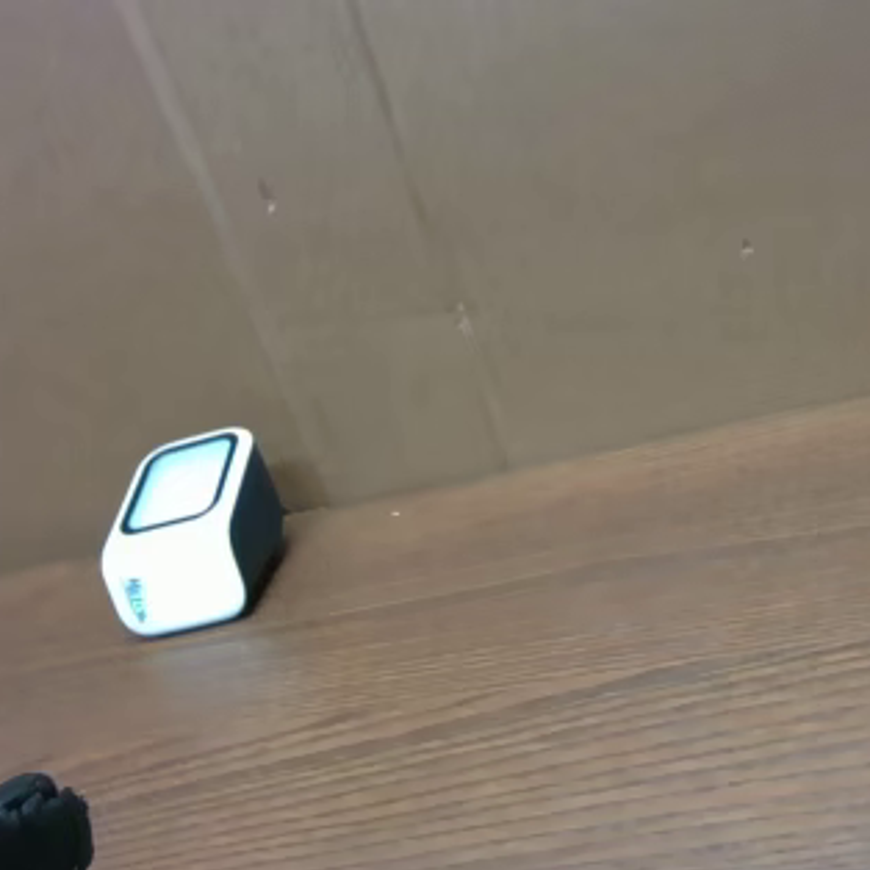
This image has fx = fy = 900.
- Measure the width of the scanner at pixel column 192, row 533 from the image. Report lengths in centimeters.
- 12.2 cm.
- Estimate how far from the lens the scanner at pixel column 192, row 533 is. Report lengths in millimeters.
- 551 mm.
